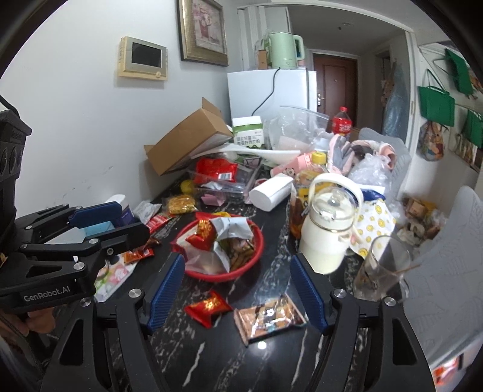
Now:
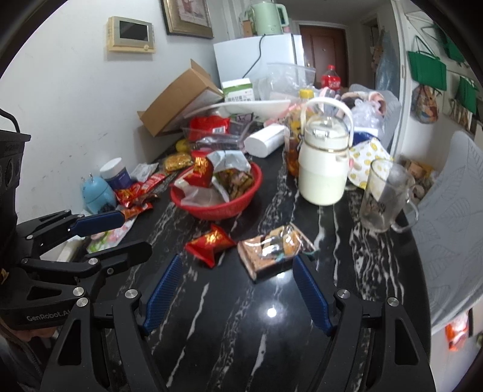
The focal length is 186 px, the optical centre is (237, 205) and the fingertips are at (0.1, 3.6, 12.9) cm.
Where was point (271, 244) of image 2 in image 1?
[264, 315]
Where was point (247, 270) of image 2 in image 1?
[240, 335]
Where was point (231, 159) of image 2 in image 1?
[235, 229]
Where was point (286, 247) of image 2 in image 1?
[278, 320]
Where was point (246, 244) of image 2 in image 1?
[241, 313]
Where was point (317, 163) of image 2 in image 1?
[319, 241]
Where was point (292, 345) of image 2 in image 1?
out of view
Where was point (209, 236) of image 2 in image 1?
[208, 302]
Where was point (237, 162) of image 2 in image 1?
[240, 231]
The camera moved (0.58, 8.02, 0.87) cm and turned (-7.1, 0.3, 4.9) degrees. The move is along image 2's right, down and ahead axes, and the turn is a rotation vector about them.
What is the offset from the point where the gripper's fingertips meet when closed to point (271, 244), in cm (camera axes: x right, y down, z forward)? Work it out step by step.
Match in image 1: (264, 315)
Lens distortion: too large to triangulate
Depth ~ 26.6 cm
Right of the camera = (x - centre x) * depth / focal length = (271 - 237) * 26.6 / 186 = 4.9 cm
Down from the camera = (y - centre y) * depth / focal length = (244 - 205) * 26.6 / 186 = 5.6 cm
Offset = (right, down, depth) - fingertips = (4.9, 5.6, 26.6) - (0.1, 3.6, 12.9) = (4.8, 2.0, 13.7) cm
Between the fingers? no
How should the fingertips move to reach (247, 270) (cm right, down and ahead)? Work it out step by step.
Match in image 1: (240, 335)
Lens distortion: too large to triangulate
Depth ~ 26.4 cm
Right of the camera ~ 1.4 cm
Down from the camera ~ 9.5 cm
Offset = (right, down, depth) - fingertips = (1.4, 9.5, 26.4) - (0.1, 3.6, 12.9) = (1.3, 5.9, 13.5) cm
Between the fingers? no
